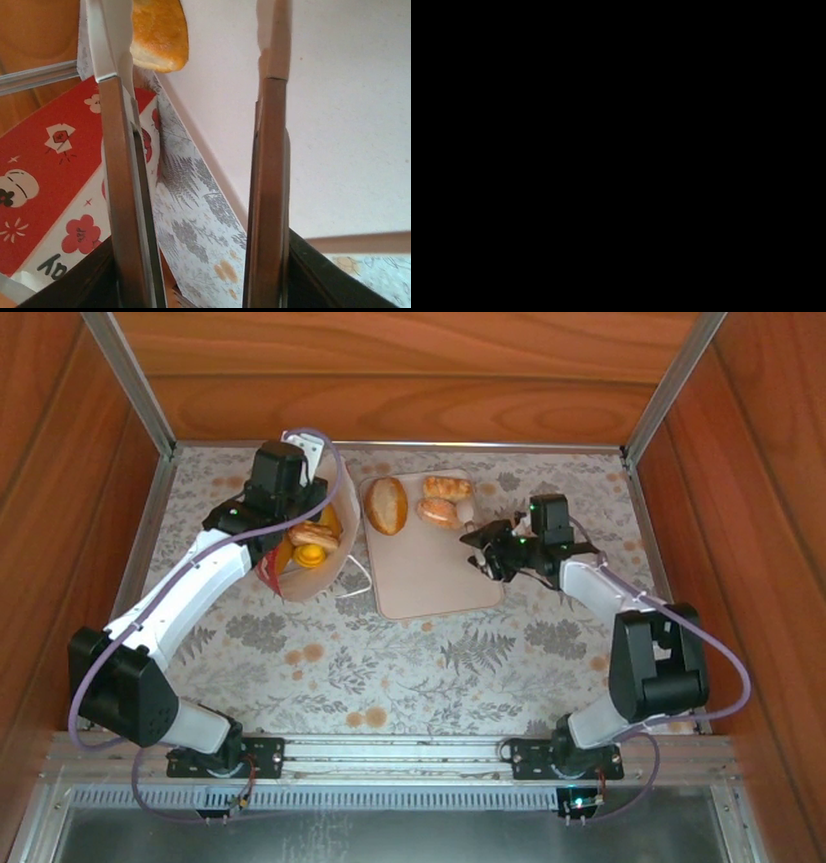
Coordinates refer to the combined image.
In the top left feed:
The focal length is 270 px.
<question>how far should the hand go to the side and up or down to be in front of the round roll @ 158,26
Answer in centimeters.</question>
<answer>3.8 cm left and 5.9 cm up</answer>
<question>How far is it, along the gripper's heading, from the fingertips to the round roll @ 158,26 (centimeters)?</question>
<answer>approx. 19.9 cm</answer>
